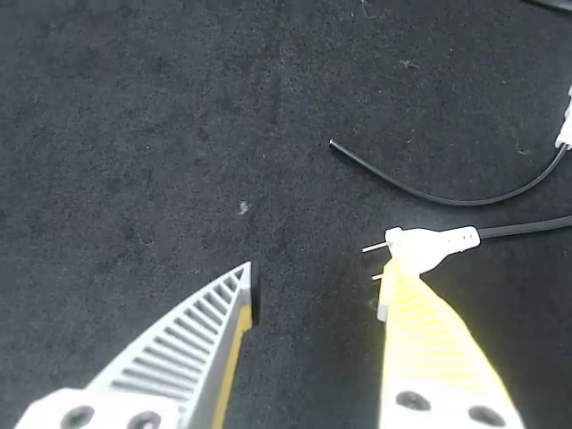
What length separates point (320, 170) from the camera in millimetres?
194

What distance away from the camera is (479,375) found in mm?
82

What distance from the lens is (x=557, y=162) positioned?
0.634 ft

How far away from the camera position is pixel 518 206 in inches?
7.49

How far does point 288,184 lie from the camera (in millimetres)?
192

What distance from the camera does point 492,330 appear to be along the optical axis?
17.6 centimetres

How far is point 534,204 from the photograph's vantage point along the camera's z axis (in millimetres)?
191

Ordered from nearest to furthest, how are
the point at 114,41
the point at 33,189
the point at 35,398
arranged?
the point at 35,398
the point at 33,189
the point at 114,41

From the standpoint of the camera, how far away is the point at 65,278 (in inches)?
7.10

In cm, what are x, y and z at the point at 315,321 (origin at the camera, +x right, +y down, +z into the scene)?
(1.7, 4.8, 17.6)

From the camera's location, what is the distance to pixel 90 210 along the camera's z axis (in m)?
0.19

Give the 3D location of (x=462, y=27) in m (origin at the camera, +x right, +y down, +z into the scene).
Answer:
(0.098, -0.096, 0.216)

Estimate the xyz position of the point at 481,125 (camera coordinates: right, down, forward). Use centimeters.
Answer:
(10.1, -4.1, 20.1)

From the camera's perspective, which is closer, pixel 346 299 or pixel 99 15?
pixel 346 299

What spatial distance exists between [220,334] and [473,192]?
146mm

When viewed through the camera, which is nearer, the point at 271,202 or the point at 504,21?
the point at 271,202

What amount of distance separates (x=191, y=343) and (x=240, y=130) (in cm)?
12.5

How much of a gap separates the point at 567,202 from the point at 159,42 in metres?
0.21

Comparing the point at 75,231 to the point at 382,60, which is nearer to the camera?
the point at 75,231

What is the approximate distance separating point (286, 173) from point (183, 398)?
12.7 centimetres

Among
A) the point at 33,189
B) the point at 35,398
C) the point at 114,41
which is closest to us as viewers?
the point at 35,398

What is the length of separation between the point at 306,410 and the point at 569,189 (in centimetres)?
15.9

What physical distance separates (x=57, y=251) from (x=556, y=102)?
9.89 inches
